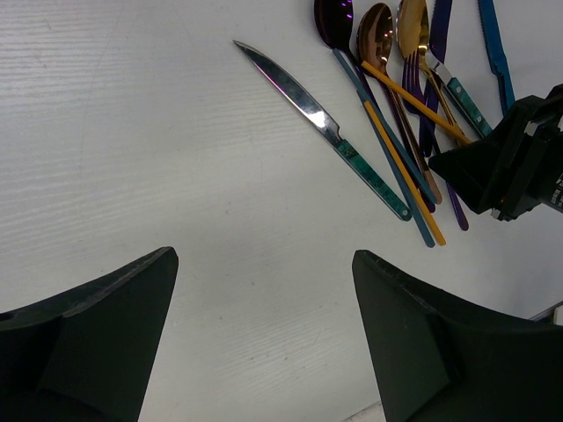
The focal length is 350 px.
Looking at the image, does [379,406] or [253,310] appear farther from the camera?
[379,406]

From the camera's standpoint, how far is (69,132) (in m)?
0.22

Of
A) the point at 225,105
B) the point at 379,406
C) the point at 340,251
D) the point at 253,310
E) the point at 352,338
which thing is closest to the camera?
the point at 225,105

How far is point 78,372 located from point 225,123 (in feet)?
0.69

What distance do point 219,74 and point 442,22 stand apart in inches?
8.80

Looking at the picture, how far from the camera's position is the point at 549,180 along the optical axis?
244 mm

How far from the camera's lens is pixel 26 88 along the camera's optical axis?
0.21 metres

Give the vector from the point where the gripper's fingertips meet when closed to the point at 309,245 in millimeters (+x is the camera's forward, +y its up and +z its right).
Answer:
(163, -9, 34)

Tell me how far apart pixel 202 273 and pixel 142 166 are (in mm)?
95

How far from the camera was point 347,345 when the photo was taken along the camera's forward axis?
355mm

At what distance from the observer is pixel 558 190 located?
9.49 inches

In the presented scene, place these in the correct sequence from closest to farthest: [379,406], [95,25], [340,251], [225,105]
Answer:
[95,25] → [225,105] → [340,251] → [379,406]

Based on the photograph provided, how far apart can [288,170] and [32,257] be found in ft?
0.64

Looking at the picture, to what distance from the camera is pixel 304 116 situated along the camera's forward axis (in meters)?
0.28

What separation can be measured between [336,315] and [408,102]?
215 millimetres

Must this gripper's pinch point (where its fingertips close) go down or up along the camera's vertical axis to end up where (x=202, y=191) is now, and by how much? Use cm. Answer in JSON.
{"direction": "up", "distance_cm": 3.6}

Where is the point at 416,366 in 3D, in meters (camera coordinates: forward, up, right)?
(0.086, -0.038, 0.035)

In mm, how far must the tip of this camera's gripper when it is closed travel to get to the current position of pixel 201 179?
132

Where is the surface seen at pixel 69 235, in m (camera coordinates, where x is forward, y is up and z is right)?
(0.233, -0.013, -0.143)

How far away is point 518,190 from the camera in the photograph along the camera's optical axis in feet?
0.85

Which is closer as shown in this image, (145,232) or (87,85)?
(87,85)

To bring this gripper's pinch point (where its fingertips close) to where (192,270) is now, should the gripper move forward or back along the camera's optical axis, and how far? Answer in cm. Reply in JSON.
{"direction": "forward", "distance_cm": 12.3}

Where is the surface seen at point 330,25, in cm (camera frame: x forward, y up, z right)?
(26.4, 14.8, 4.1)

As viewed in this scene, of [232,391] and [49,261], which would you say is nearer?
[49,261]

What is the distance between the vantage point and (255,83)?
26.4 centimetres

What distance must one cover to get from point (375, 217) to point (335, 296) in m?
0.09

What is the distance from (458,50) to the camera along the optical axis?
1.112ft
